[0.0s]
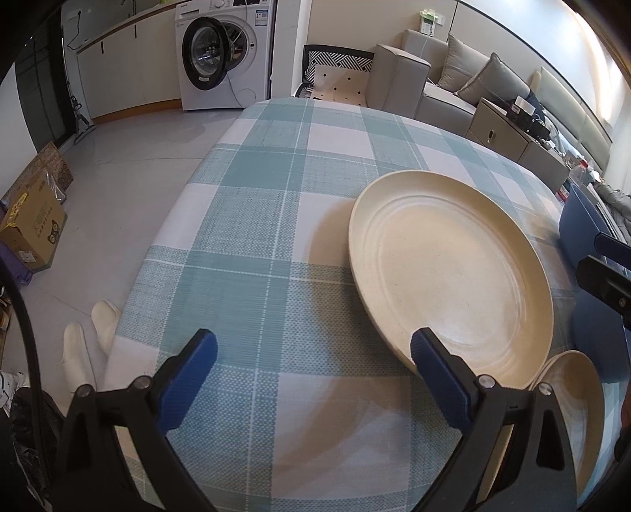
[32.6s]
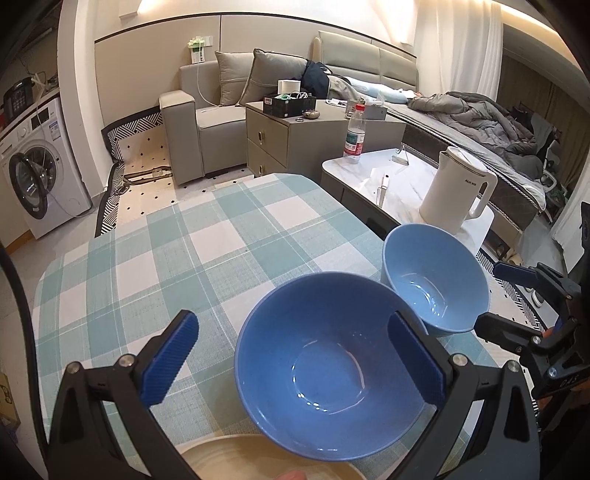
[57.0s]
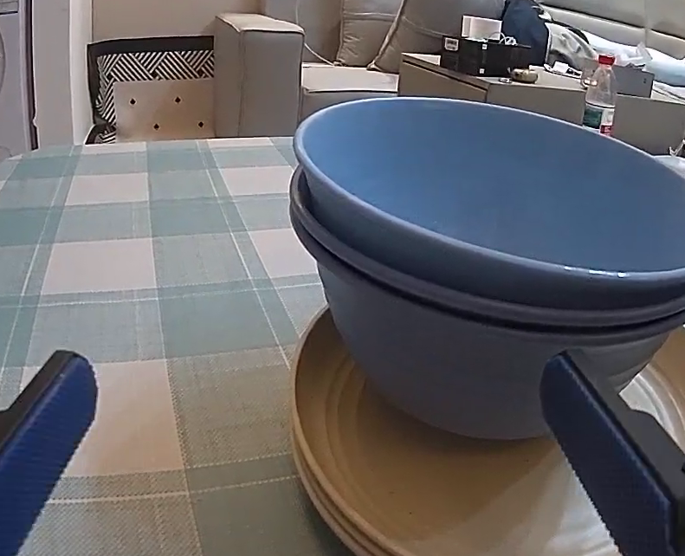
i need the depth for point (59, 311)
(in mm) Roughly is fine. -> Approximately 282 millimetres
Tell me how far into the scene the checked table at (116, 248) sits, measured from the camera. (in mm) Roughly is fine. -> Approximately 357 millimetres
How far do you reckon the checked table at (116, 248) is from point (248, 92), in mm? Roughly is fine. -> Approximately 1155 millimetres
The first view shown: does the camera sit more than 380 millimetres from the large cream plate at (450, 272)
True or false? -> False
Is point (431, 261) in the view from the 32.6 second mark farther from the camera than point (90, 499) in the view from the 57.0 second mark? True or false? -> True
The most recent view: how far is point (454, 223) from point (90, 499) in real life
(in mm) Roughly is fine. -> Approximately 205 millimetres
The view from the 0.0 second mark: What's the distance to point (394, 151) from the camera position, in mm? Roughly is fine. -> Approximately 270 millimetres
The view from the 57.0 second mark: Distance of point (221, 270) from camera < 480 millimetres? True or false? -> True
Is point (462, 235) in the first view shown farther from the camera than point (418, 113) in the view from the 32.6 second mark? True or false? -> False
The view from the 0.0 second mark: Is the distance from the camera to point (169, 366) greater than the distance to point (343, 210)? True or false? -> False
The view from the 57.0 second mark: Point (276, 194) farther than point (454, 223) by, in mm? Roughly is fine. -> Approximately 219 millimetres
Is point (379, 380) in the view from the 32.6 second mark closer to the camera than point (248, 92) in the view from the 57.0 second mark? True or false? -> True
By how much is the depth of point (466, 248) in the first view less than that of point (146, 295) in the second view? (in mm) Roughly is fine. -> 89 millimetres
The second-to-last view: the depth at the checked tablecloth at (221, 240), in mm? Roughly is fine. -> Approximately 357 millimetres
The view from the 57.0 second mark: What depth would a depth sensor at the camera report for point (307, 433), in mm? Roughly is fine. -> Approximately 184 millimetres
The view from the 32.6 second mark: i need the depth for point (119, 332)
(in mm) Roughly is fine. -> Approximately 225 millimetres
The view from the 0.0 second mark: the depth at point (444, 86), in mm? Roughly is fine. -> Approximately 1156 millimetres
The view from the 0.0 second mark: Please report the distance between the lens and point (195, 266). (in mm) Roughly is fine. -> Approximately 150 millimetres
